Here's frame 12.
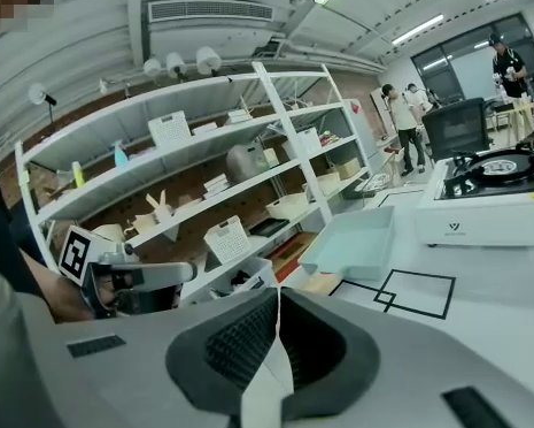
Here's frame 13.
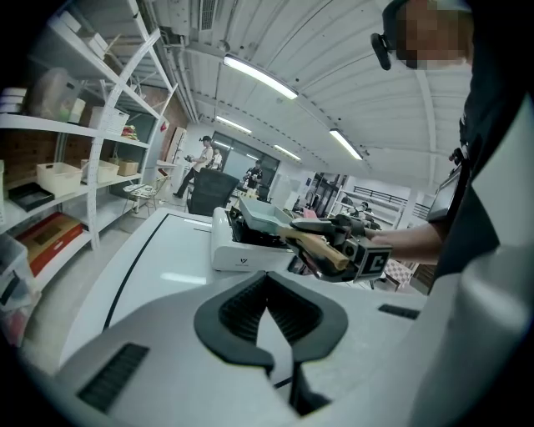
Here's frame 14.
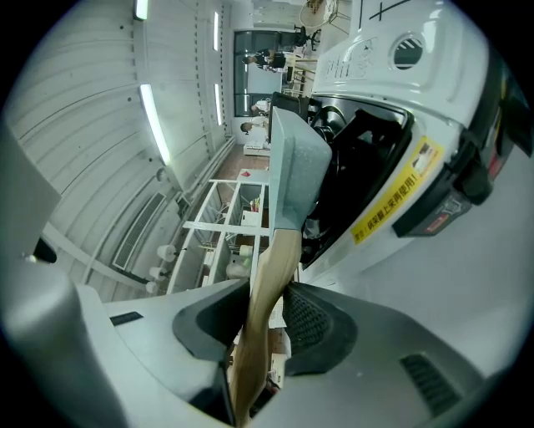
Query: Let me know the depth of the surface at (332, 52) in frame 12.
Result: That's 209cm.
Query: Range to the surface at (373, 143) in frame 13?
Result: The surface at (373, 143) in frame 13 sits about 217cm away.
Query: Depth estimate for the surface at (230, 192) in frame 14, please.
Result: Approximately 290cm.
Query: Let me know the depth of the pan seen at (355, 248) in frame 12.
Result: 34cm or so.
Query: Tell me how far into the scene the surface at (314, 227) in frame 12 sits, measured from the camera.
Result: Around 215cm.
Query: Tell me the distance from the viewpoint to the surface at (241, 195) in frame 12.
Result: The camera is 185cm from the surface at (241, 195) in frame 12.
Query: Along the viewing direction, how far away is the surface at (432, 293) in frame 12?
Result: It's roughly 15cm from the lens.
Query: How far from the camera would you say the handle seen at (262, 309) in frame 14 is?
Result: Roughly 9cm.
